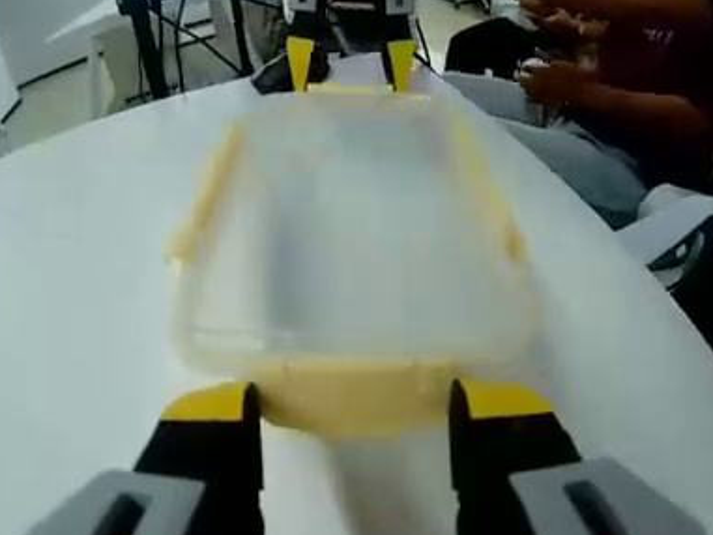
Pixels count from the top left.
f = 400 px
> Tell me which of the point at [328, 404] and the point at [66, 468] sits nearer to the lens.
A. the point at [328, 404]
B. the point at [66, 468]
A
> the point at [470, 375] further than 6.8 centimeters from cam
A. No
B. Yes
B
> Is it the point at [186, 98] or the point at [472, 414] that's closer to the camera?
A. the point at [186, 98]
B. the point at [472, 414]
B
